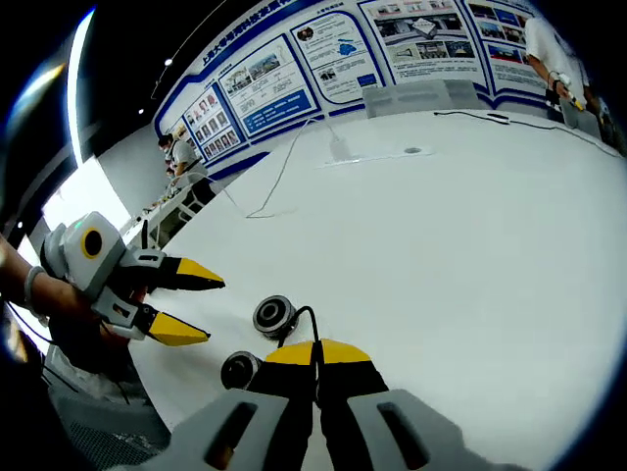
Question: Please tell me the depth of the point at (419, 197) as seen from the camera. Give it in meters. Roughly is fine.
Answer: 0.26 m

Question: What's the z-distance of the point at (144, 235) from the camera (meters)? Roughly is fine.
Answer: 0.33 m

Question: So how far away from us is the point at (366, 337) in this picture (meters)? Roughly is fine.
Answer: 0.15 m

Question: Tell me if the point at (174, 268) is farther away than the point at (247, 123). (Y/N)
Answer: N

